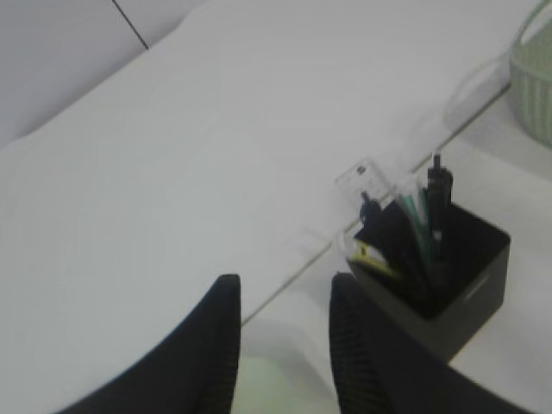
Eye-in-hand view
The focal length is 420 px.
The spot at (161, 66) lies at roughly 73.7 centimetres from the camera.
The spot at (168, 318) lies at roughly 42.5 centimetres from the camera.
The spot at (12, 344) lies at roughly 47.9 centimetres from the camera.
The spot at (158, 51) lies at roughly 77.5 centimetres from the camera.
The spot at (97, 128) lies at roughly 69.0 centimetres from the camera.
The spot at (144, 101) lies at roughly 68.9 centimetres from the camera.
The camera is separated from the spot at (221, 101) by 61.8 centimetres.
